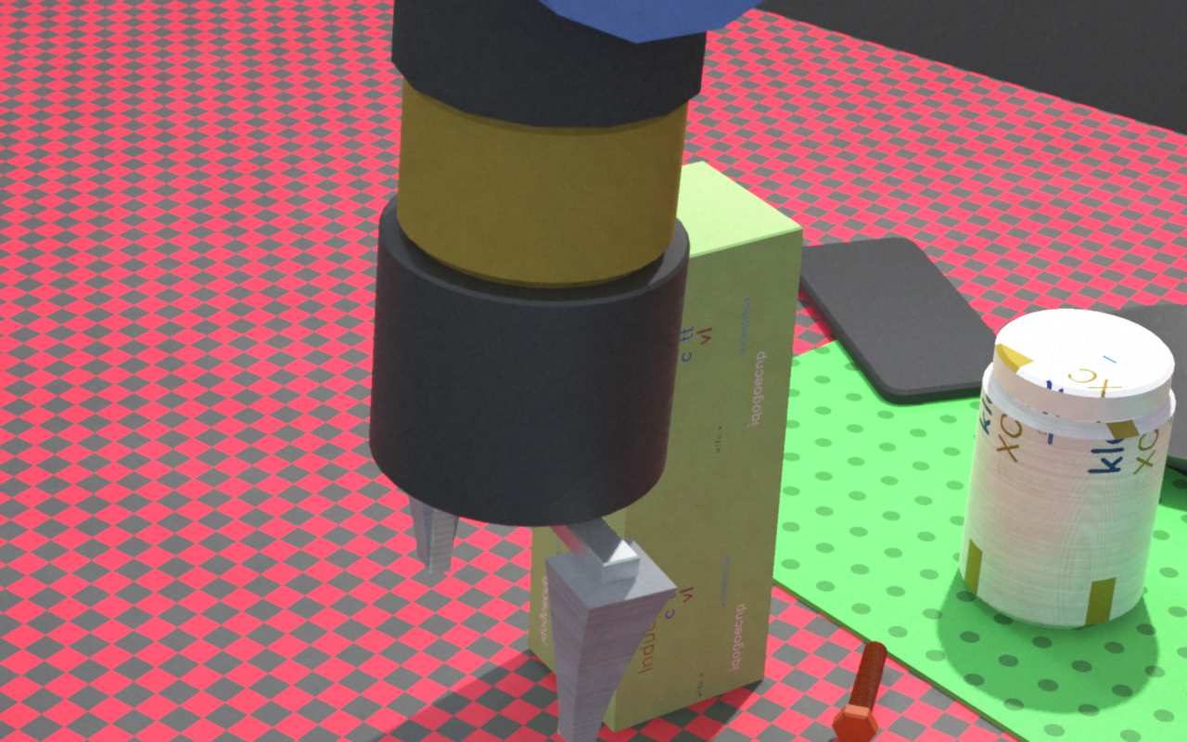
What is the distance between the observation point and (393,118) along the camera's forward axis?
152.5 cm

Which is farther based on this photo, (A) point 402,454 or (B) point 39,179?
(B) point 39,179

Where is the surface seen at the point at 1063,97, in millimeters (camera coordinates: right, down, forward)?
(651, -378, 3542)

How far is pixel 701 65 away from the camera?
56.1 cm

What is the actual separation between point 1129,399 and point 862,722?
0.556ft

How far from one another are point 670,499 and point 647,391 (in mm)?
387

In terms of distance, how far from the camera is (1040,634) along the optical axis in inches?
42.54

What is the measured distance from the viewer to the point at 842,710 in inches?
39.83

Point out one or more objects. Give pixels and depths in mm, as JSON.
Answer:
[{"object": "phone", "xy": [898, 319], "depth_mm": 1305}]

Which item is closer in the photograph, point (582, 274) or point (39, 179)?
point (582, 274)

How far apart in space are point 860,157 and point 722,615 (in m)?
0.54

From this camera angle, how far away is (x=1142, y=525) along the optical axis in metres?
1.07

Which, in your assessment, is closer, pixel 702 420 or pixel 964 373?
pixel 702 420

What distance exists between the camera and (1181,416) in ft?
4.06

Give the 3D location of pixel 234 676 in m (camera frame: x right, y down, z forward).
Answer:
(-0.146, 0.124, 1.038)

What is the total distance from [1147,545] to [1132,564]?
12mm

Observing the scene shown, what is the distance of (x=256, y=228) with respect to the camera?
139.1 centimetres

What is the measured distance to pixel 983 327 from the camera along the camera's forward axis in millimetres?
1300
